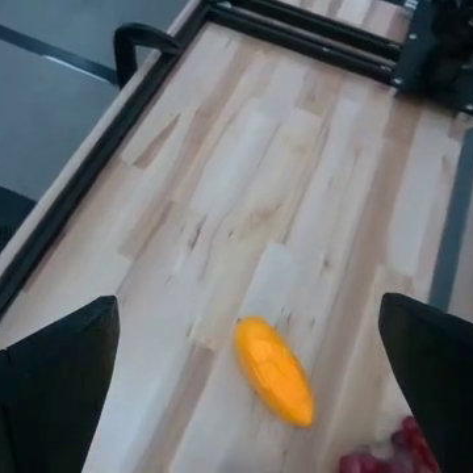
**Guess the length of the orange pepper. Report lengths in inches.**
I make the orange pepper about 4.7in.

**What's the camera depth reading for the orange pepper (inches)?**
Roughly 15.9in.

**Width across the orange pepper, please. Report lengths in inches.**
About 2.1in across.

